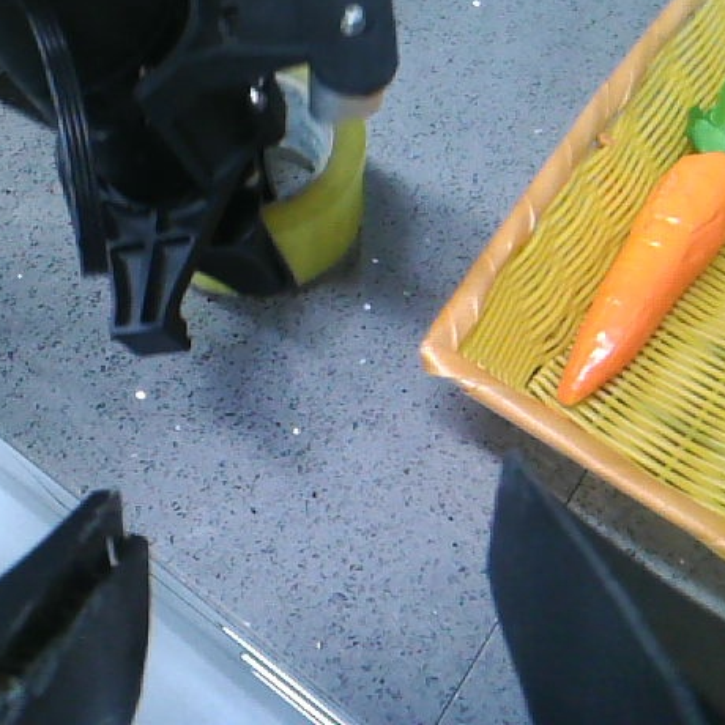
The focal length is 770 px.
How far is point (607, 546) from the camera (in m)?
0.092
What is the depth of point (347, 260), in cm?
38.3
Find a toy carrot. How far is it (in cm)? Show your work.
Location: (689, 216)
Edges: (646, 201), (717, 250)
Span in the image = √((717 - 646)² + (250 - 201)²) = 86 px
Physical span ≈ 3.6 cm
Distance from the camera = focal length × physical span / span in the image = 770 × 3.6 / 86 = 32.2 cm
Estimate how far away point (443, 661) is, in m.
0.289
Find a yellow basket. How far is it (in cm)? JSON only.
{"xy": [697, 432], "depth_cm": 32.2}
